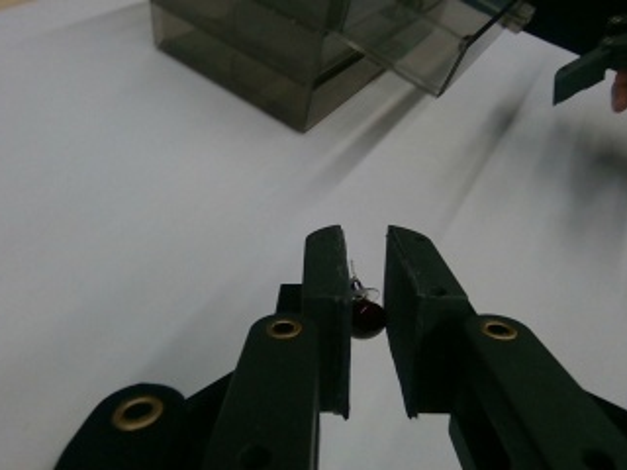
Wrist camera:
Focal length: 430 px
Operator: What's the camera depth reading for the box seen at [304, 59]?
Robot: 0.243 m
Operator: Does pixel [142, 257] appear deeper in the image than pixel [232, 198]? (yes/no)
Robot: No
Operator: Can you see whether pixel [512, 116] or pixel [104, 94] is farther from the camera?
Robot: Pixel [512, 116]
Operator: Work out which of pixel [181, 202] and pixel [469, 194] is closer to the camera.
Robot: Pixel [181, 202]
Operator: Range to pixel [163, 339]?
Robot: 0.184 m
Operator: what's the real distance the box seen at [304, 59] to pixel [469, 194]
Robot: 0.137 m
